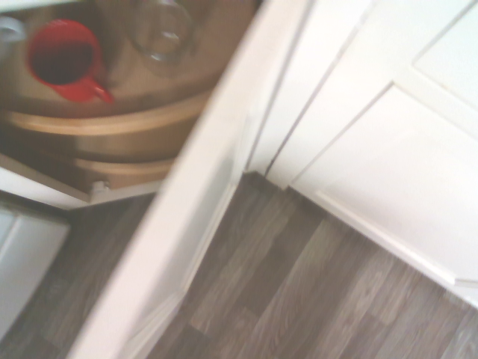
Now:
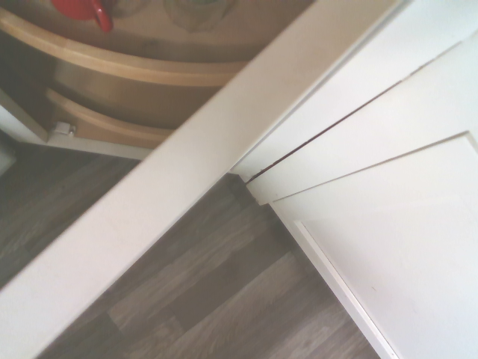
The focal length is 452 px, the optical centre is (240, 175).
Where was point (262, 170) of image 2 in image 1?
[272, 160]
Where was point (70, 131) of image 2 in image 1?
[105, 186]
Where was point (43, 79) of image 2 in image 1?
[69, 153]
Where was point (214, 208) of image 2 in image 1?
[245, 206]
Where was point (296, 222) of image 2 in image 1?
[317, 192]
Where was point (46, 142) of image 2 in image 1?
[89, 202]
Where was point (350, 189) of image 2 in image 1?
[342, 150]
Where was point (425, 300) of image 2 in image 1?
[437, 216]
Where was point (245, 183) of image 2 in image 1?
[264, 176]
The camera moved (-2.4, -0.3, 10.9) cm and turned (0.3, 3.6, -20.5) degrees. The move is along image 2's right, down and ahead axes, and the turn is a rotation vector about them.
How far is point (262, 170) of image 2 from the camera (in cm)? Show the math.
In image 1: (272, 160)
Lens distortion: small
With the camera's turn undone = (272, 160) rotated by (-0.3, -3.6, 20.5) degrees = (247, 169)
Disparity in x = 247 - 262 = -15 px
Pixels from centre = 247 - 240 = 7 px
Depth = (focal length × move right - pixels from centre × move ahead) / disparity = (452 × (-2.4) - 7 × 10.9) / (-15) = (-1084.8 - 76.3) / (-15) = -1161.1 / (-15) = 77.4 cm
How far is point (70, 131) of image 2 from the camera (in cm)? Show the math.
In image 1: (105, 186)
Lens distortion: small
With the camera's turn undone = (105, 186) rotated by (-0.3, -3.6, 20.5) degrees = (78, 134)
Disparity in x = 78 - 70 = 8 px, too small to triangulate
Depth ≈ 79.9 cm
